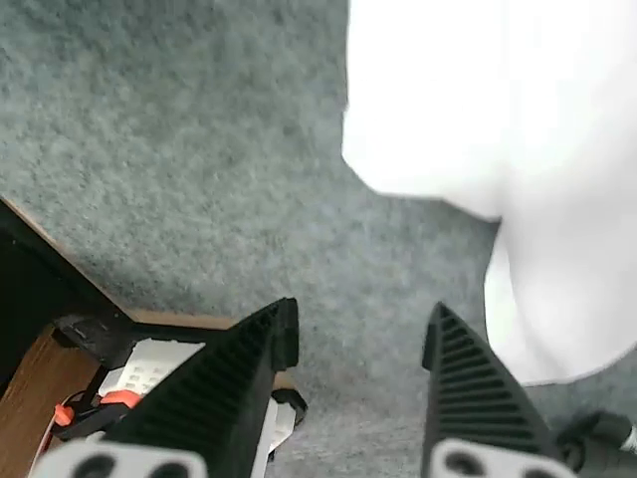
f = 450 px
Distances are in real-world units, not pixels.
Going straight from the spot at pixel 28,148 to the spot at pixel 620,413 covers 0.31 m.
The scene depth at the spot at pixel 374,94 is 0.15 m.
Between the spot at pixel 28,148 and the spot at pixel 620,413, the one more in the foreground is the spot at pixel 28,148.
